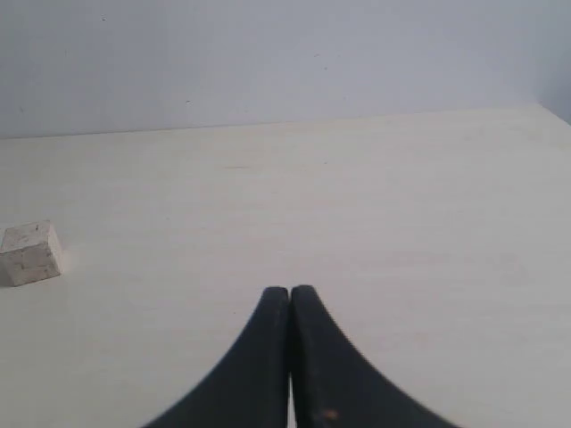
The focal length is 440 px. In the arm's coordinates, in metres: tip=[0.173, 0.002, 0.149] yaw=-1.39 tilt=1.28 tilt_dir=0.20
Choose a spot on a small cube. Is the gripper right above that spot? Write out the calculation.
Small cube: at (30, 253)
Spot straight below the gripper: below the image
Gap right in the image ~ -0.228 m
Gap up in the image ~ 0.205 m
Image right, in the arm's axes = (cos(yaw), sin(yaw)) = (cos(-1.39), sin(-1.39)) = (0.180, -0.984)
Image up, in the arm's axes = (-sin(yaw), cos(yaw)) = (0.984, 0.180)
Move = gap right * image right + gap up * image up = -0.228 * (0.180, -0.984) + 0.205 * (0.984, 0.180) = (0.161, 0.261) m
New position = tip + move = (0.173, 0.002) + (0.161, 0.261) = (0.334, 0.263) m
Length of the move = sqrt(0.161**2 + 0.261**2) = 0.307 m
Lined up (within 0.02 m)? 0.307 >= 0.02, so no
